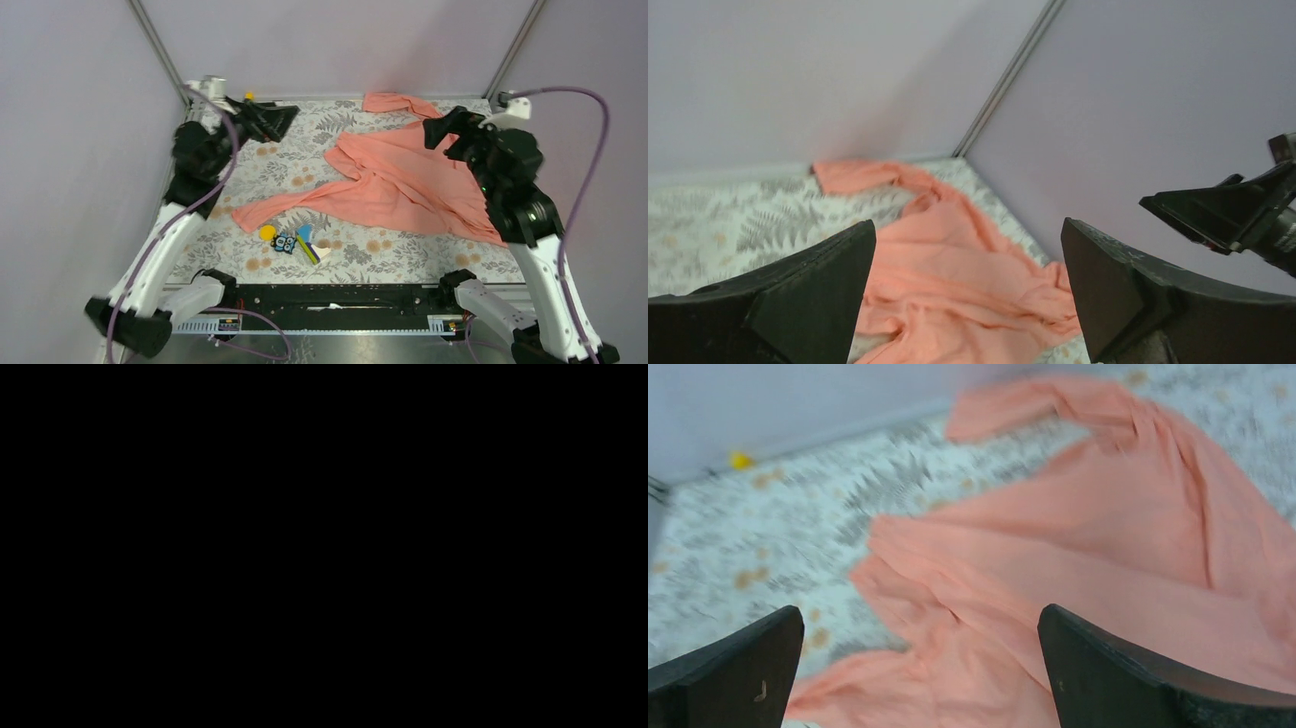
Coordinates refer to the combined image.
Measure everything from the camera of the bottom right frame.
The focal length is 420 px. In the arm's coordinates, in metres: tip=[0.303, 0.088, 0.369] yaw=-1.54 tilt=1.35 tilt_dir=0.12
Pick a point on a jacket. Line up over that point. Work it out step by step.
Jacket: at (1048, 587)
Spot straight below the gripper: (1047, 712)
Offset right in the picture: about 0.022 m
Offset up in the picture: about 0.127 m
Picture right, in the arm's axes = (cos(yaw), sin(yaw)) = (cos(-1.54), sin(-1.54)) = (0.031, -1.000)
Picture up, in the arm's axes = (-sin(yaw), cos(yaw)) = (1.000, 0.031)
Move = offset right * picture right + offset up * picture up = 0.022 * (0.031, -1.000) + 0.127 * (1.000, 0.031) = (0.128, -0.018) m
Goal = tip + move = (0.303, 0.088) + (0.128, -0.018) = (0.431, 0.070) m
Length of the move = sqrt(0.128^2 + (-0.018)^2) = 0.129 m
Already lined up (within 0.02 m)? 0.129 >= 0.02, so no
